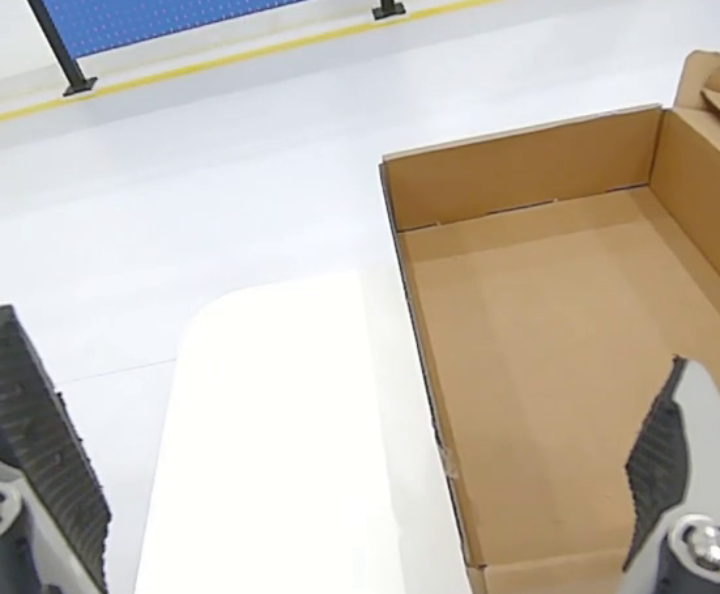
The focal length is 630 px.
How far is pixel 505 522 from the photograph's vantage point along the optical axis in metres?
0.304

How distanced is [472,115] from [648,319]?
1.731m

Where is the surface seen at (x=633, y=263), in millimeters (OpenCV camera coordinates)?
(187, -23, 433)

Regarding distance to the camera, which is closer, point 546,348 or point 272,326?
point 546,348

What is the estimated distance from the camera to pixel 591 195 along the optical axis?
0.491 metres

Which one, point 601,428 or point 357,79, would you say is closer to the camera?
point 601,428

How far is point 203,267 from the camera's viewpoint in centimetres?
168.8

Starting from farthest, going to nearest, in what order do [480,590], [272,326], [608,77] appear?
[608,77]
[272,326]
[480,590]

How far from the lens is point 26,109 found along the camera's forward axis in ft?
8.852

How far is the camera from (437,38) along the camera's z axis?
8.165 feet

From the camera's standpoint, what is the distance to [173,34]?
9.401 ft

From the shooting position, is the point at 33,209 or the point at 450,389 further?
the point at 33,209

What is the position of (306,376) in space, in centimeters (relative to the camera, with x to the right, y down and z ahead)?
(-3.4, 5.1, 40.3)

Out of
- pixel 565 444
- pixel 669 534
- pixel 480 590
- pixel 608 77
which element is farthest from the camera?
pixel 608 77

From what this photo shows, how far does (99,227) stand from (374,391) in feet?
5.742

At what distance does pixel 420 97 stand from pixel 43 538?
7.239 feet

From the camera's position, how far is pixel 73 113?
2.585 metres

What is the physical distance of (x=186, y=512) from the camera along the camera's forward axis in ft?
1.117

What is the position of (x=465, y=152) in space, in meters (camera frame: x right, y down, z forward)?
(0.076, -0.104, 0.460)

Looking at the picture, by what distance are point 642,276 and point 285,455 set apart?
10.32 inches

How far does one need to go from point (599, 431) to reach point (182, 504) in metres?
0.235

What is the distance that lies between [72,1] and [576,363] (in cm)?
298.6

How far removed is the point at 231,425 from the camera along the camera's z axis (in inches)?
15.05
